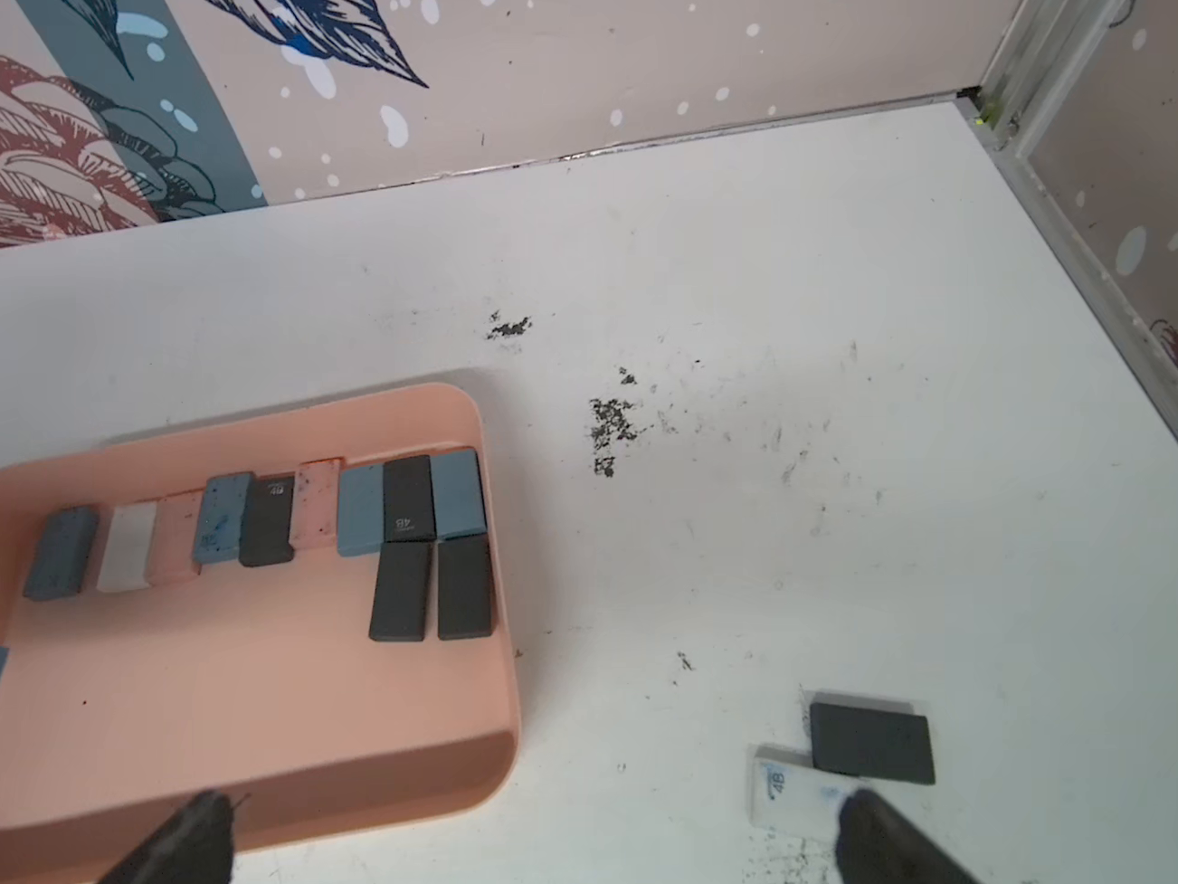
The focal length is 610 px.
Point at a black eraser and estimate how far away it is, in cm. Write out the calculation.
Position in the image: (873, 743)
Edge pixels: (812, 735), (930, 750)
Apparent size = √((930 − 812)² + (750 − 735)²) = 119 px
Real size ≈ 4.7 cm
Depth = focal length × real size / apparent size = 610 × 4.7 / 119 = 24.1 cm
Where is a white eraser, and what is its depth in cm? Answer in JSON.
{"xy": [788, 789], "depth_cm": 24.8}
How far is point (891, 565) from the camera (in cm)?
29.4
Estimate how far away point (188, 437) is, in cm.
31.5
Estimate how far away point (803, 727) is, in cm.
26.6
